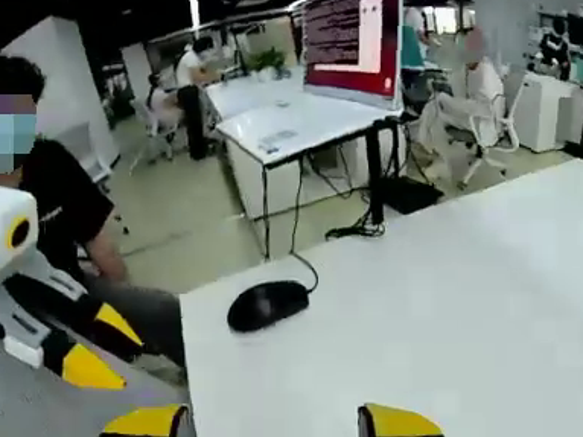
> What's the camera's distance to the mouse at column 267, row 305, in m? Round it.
0.41 metres
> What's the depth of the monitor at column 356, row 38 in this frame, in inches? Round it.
22 inches
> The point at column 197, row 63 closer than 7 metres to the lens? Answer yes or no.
yes
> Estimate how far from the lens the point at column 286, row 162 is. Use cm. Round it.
47 centimetres
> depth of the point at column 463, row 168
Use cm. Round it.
231 centimetres
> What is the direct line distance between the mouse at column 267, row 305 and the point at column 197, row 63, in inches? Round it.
136 inches
